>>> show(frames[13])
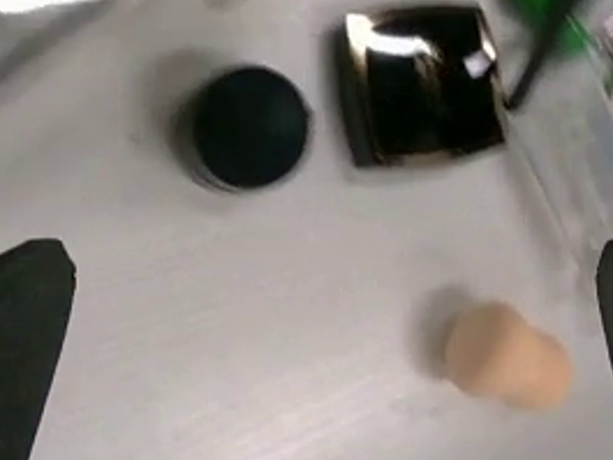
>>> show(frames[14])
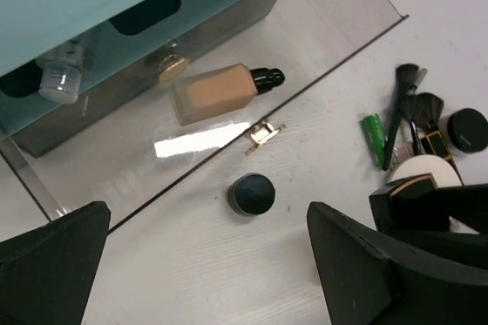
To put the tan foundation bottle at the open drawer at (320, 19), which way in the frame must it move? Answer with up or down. Up
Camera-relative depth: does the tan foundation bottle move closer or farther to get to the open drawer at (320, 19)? Farther
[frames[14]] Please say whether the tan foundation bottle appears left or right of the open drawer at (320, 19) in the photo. Left
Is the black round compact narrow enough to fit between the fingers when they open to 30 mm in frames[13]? No
